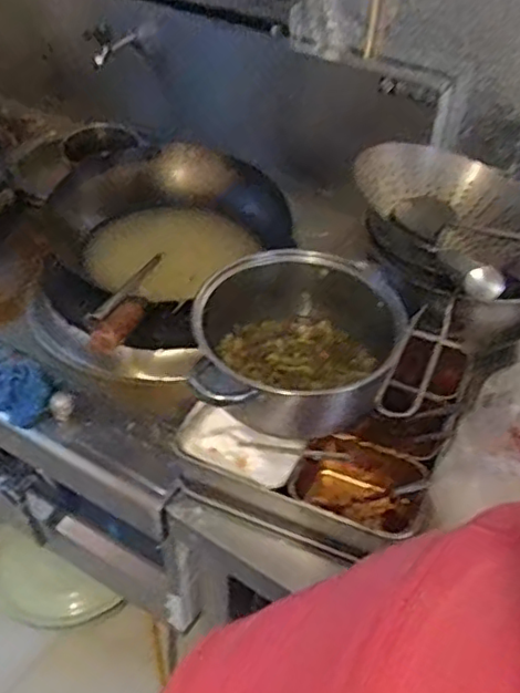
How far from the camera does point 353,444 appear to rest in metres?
0.78

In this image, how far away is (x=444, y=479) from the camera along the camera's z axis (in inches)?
25.90

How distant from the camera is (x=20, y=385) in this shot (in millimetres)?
857

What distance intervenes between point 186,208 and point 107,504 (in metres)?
0.53

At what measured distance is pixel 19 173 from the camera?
1385mm

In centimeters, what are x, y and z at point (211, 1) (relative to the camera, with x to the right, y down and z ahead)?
(-9.5, -68.9, 136.7)

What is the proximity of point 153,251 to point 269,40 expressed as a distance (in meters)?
0.46

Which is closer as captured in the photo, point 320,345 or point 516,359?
point 320,345

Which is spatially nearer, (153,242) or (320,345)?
(320,345)

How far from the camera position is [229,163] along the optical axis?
3.776 ft

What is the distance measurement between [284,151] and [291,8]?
11.59 inches

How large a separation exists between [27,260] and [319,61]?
1.997 ft

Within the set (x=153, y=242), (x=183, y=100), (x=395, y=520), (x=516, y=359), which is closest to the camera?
(x=395, y=520)

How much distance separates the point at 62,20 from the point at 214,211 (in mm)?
730

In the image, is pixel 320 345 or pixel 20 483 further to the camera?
pixel 20 483

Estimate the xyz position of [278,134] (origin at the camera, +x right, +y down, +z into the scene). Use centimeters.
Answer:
(3.9, -44.2, 142.2)

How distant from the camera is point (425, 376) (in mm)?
918

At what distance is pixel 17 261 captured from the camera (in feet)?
3.82

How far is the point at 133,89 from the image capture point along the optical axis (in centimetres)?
153.4

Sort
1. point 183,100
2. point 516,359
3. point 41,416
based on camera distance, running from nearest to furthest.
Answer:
1. point 41,416
2. point 516,359
3. point 183,100

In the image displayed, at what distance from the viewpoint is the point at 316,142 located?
1.37 m

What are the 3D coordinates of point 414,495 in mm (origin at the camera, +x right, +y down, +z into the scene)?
(173, 167, 757)

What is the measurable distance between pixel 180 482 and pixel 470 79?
80.9 cm
